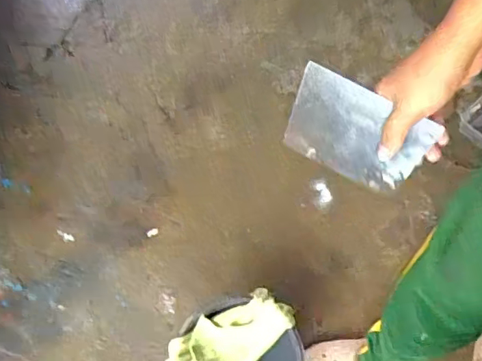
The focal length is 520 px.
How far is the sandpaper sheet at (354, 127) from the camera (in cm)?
52.9
